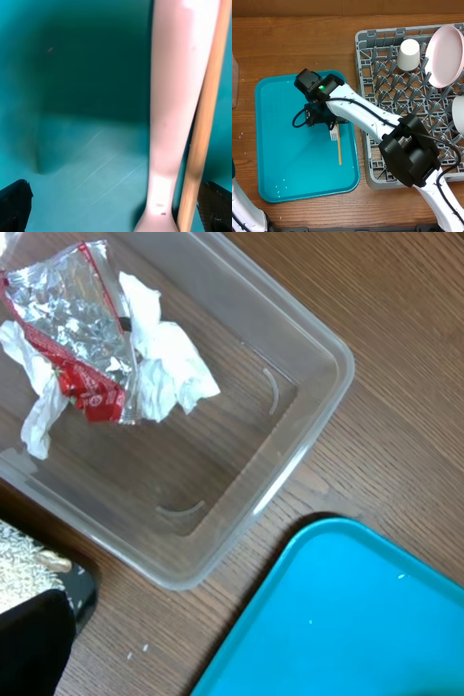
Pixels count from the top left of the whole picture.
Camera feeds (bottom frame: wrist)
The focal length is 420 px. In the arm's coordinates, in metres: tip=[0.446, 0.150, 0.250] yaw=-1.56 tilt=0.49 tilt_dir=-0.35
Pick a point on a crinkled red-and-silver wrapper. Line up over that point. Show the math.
Crinkled red-and-silver wrapper: at (71, 321)
Where the gripper would land: (215, 505)
Offset right in the picture ≈ -0.099 m
Offset up in the picture ≈ 0.127 m
Picture right, in the arm's axes = (cos(yaw), sin(yaw)) = (cos(-1.56), sin(-1.56)) = (0.011, -1.000)
Picture up, in the arm's axes = (-sin(yaw), cos(yaw)) = (1.000, 0.011)
Move = offset right × picture right + offset up × picture up = -0.099 × (0.011, -1.000) + 0.127 × (1.000, 0.011) = (0.126, 0.100) m
Goal = tip + move = (0.446, 0.150) + (0.126, 0.100) = (0.572, 0.250) m
Distance to move = √(0.126² + 0.100²) = 0.161 m
Lined up to begin with (within 0.02 m)? 0.161 ≥ 0.02, so no
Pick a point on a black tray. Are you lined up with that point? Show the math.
Black tray: at (81, 583)
Where the gripper would land: (215, 505)
Offset right in the picture ≈ -0.102 m
Offset up in the picture ≈ -0.059 m
Picture right, in the arm's axes = (cos(yaw), sin(yaw)) = (cos(-1.56), sin(-1.56)) = (0.011, -1.000)
Picture up, in the arm's axes = (-sin(yaw), cos(yaw)) = (1.000, 0.011)
Move = offset right × picture right + offset up × picture up = -0.102 × (0.011, -1.000) + (-0.059) × (1.000, 0.011) = (-0.060, 0.101) m
Goal = tip + move = (0.446, 0.150) + (-0.060, 0.101) = (0.386, 0.251) m
Distance to move = √((-0.060)² + 0.101²) = 0.117 m
Lined up (within 0.02 m)? 0.117 ≥ 0.02, so no
